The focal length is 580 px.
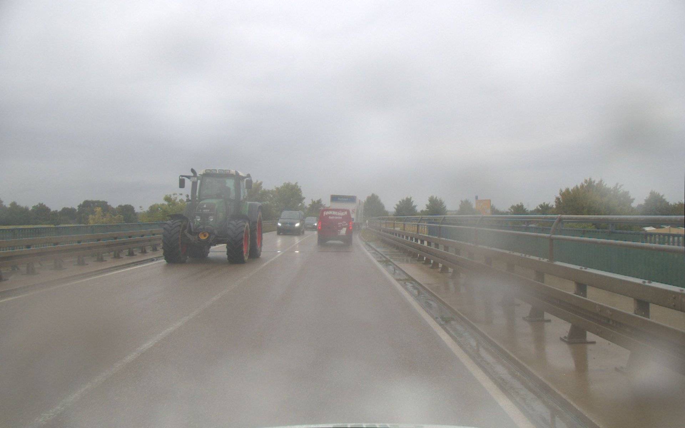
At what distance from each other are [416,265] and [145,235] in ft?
35.5

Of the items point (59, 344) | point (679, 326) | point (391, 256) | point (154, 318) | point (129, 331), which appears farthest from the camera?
point (391, 256)

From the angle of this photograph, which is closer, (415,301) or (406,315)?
(406,315)

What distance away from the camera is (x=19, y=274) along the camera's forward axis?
43.1ft

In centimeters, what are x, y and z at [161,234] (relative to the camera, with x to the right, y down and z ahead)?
(-852, 103, 2636)

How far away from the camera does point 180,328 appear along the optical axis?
7.48m

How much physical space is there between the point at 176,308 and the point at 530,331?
208 inches

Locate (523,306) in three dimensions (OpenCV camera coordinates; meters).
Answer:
(2.70, 1.41, 8.84)

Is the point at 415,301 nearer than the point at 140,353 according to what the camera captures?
No

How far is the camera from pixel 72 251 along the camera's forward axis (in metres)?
14.8

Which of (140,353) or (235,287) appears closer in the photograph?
(140,353)

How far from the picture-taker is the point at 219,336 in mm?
6979

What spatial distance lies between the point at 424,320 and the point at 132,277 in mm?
8250

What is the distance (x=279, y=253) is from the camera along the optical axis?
21908 millimetres

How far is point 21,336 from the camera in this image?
6905 millimetres

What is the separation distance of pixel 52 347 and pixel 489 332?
16.7ft

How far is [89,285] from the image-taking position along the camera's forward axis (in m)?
12.0

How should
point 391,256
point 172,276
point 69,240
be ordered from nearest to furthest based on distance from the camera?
point 172,276
point 69,240
point 391,256

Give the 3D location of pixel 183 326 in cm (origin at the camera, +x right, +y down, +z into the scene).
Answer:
(-216, 145, 756)

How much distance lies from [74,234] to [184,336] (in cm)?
1231

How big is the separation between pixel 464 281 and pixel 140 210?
1293 inches

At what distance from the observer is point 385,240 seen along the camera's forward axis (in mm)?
31831

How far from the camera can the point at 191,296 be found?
1029 cm
